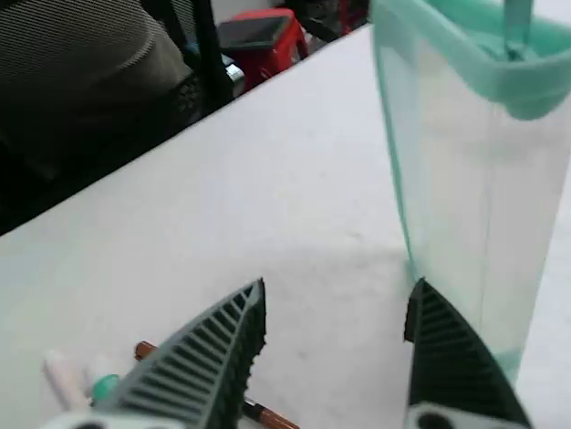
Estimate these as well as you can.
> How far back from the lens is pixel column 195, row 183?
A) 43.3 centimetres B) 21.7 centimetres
A
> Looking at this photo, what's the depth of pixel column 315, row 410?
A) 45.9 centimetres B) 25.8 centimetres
B
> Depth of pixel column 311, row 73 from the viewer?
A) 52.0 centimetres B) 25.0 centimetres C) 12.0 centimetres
A
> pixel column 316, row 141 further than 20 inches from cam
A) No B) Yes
A
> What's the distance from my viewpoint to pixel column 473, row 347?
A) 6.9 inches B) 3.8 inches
B
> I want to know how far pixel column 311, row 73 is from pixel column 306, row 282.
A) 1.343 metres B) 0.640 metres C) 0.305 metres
C
